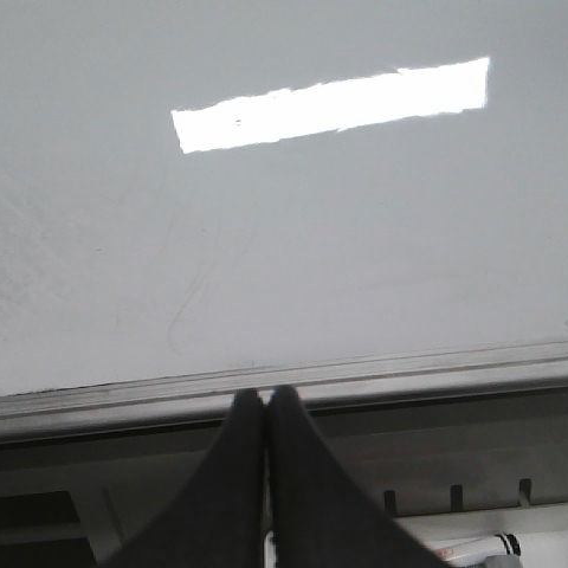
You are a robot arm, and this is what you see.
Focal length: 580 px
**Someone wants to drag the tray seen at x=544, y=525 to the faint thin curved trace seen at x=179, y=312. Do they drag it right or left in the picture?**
left

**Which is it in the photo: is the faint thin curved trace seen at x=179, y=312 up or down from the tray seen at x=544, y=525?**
up

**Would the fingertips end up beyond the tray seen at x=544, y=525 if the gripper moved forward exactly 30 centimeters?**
yep

